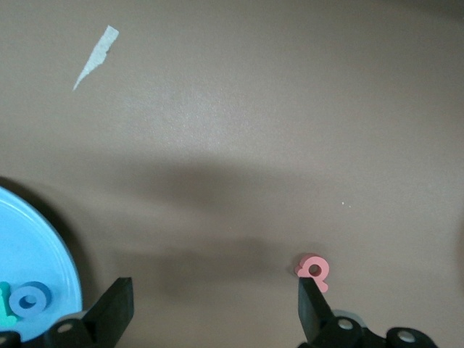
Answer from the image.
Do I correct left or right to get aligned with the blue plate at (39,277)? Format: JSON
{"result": "left"}

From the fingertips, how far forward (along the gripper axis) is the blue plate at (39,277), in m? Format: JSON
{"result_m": 0.049}

